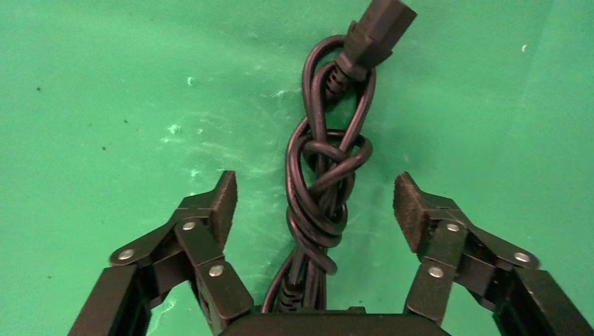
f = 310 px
The estimated depth of the spot at pixel (368, 39) from the camera is 5.4 in.
The estimated depth of the spot at pixel (445, 77) from the camera is 6.9 in.
The estimated depth of the spot at pixel (167, 110) from the camera is 7.1 in.
The estimated depth of the spot at pixel (393, 79) from the camera is 6.9 in.
The estimated depth of the spot at pixel (469, 60) from the camera is 6.8 in.
The estimated depth of the spot at pixel (429, 106) from the camera is 7.1 in.
The distance separating the spot at pixel (368, 39) and the spot at pixel (393, 79) is roughly 1.8 in.
